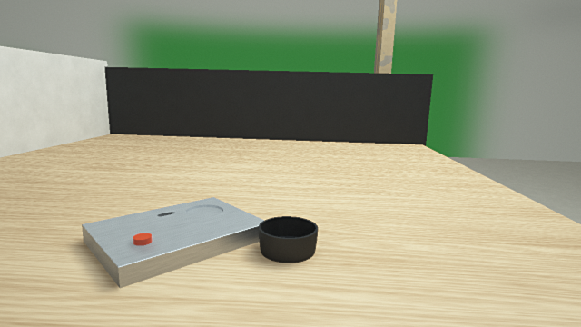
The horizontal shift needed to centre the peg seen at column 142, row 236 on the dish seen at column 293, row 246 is 161 mm.
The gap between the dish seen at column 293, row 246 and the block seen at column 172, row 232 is 5 mm.
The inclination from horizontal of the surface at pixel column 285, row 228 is 85 deg.
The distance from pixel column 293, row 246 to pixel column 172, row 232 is 142 mm.
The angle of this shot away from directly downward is 78 deg.
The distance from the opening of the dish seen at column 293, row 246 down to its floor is 25 mm.
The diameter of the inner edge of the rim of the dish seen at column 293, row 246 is 64 mm.
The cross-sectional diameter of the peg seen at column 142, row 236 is 19 mm.
